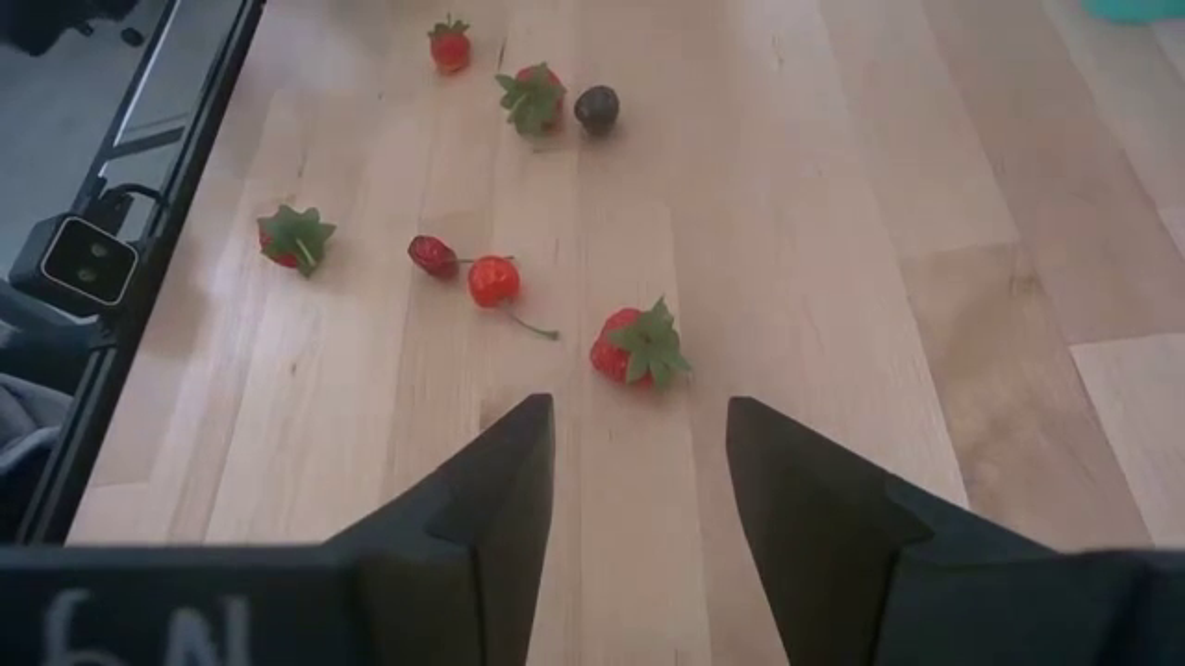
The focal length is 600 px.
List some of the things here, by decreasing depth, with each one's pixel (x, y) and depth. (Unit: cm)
- red strawberry: [449, 43], 38.2 cm
- red strawberry: [532, 98], 32.7 cm
- dark purple berry: [597, 110], 31.6 cm
- red strawberry: [430, 254], 30.0 cm
- red strawberry: [634, 346], 23.7 cm

